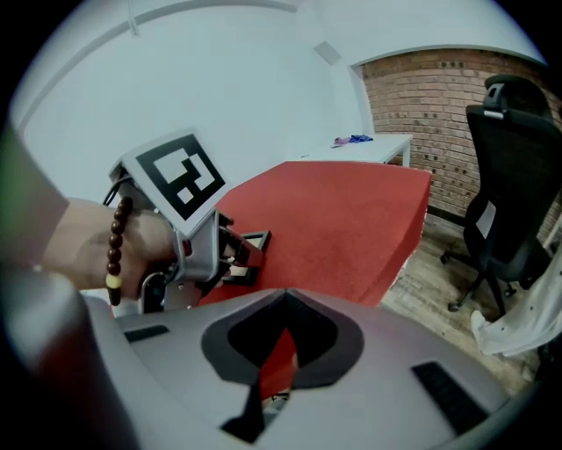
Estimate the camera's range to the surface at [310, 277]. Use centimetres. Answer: 17.1cm
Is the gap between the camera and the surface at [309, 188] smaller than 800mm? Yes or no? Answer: Yes
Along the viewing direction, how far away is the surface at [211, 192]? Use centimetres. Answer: 9.5cm
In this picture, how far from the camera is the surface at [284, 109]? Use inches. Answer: 28.5in
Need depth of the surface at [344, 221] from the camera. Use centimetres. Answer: 23.1cm
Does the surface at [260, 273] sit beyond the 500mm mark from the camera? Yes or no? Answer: No
